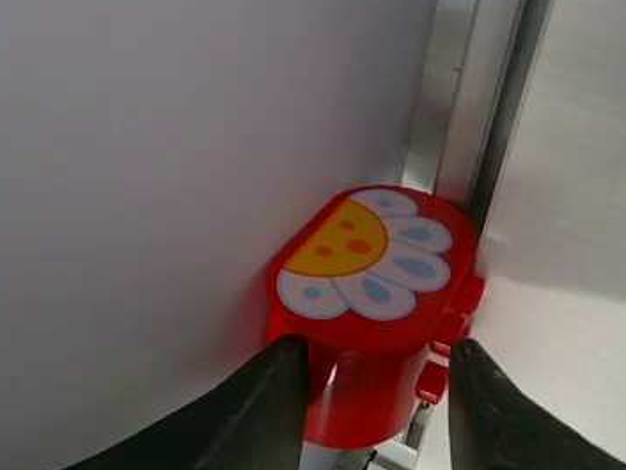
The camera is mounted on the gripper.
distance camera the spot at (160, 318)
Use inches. 4.8
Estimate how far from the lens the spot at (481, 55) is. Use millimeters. 154
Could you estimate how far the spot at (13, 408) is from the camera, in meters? 0.098
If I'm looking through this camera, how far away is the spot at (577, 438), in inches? 3.4
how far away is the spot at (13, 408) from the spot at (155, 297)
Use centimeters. 2.8
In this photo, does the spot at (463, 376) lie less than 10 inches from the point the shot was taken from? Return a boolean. True
